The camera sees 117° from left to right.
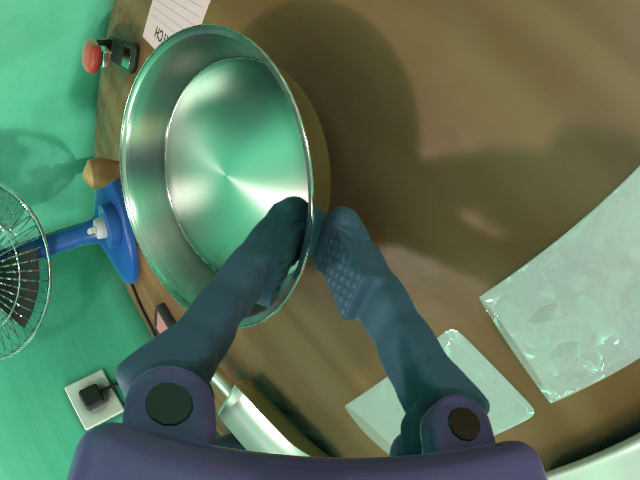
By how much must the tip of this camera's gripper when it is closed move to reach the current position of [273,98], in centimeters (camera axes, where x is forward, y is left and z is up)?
(-0.3, 1.8, 6.0)

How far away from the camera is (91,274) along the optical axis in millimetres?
531

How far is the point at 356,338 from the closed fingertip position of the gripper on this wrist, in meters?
0.079

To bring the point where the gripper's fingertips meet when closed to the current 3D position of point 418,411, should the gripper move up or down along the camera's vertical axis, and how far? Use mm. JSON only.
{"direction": "down", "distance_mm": 47}

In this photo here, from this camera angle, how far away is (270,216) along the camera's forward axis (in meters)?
0.115

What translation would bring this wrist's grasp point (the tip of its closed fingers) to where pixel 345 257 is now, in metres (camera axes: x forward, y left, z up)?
(-0.025, -0.012, -0.011)

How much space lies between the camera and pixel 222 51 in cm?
13.0

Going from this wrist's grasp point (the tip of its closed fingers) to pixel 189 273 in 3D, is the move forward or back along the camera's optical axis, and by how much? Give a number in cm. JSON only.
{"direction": "forward", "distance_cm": 5.0}

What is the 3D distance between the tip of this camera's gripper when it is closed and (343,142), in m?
0.046

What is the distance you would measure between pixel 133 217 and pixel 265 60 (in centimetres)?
14.2

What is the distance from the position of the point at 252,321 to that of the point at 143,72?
0.479ft

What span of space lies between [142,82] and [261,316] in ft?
0.471

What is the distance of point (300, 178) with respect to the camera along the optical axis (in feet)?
0.453

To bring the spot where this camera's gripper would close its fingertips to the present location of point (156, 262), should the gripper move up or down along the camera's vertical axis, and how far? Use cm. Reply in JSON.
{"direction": "down", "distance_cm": 1.9}

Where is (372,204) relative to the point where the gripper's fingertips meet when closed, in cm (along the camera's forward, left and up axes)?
(1.1, -2.8, 1.2)

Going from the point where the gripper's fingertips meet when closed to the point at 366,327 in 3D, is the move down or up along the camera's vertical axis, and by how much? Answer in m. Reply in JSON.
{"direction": "down", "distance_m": 0.034}

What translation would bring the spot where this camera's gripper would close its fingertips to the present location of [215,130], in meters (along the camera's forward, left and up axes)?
(0.022, 0.054, 0.055)

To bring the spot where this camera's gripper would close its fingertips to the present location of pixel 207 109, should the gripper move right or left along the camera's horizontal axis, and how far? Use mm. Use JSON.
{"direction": "left", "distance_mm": 59}

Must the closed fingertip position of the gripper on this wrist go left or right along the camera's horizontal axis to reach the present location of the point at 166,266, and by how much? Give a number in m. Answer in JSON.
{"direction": "left", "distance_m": 0.095}

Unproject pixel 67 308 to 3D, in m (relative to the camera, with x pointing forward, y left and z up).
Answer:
(0.460, 0.488, -0.132)
